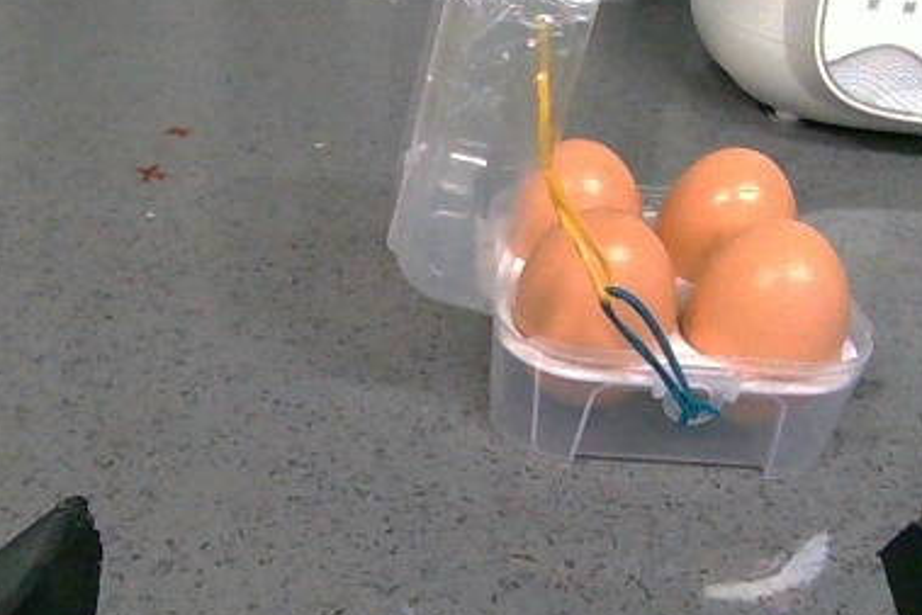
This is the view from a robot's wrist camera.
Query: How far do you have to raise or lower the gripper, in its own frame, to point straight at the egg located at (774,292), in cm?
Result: Down by 4.4 cm
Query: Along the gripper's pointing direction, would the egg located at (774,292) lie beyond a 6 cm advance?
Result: Yep
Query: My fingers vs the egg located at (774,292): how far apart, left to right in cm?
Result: Right by 8.4 cm
